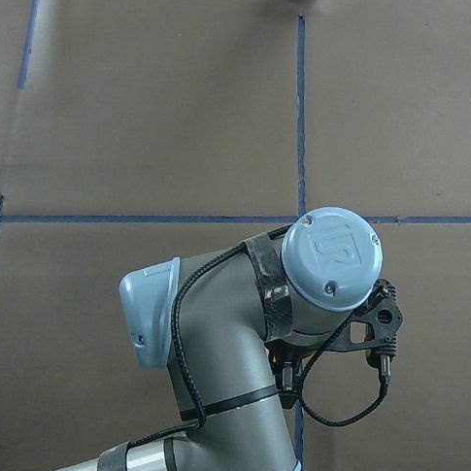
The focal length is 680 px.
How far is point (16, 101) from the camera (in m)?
0.96
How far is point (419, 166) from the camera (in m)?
0.93
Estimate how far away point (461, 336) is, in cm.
84.6
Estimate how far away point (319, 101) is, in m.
0.97
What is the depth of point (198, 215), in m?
0.90
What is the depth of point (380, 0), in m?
1.03
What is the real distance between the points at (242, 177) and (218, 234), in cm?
9.3
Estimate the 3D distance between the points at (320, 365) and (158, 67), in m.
0.50
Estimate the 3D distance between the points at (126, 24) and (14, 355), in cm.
52.3
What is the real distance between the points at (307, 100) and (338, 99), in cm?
4.4
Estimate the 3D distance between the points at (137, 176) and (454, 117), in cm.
44.9
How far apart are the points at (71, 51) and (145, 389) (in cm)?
51.9
